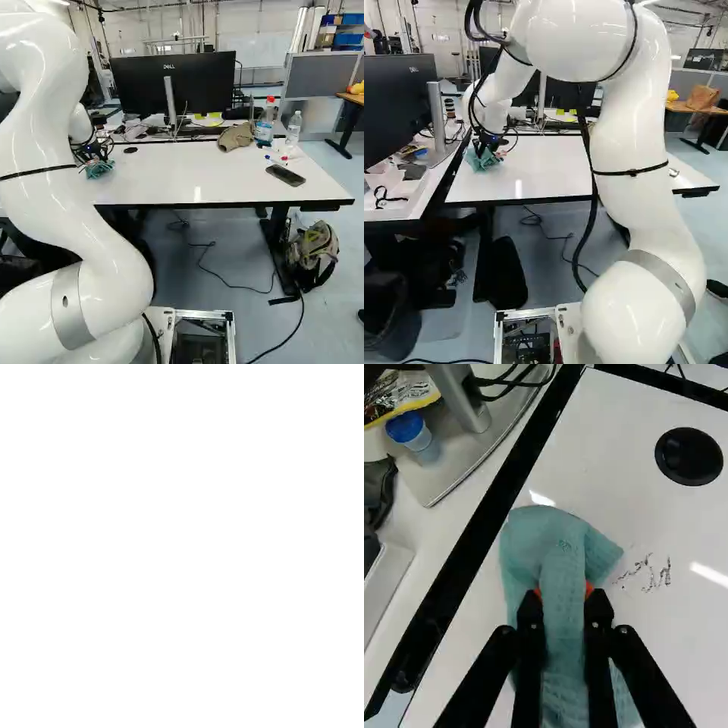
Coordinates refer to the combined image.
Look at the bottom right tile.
How much is the width of the black round cap @ column 688, row 456, in centimeters? Leave out the unit. 9.1
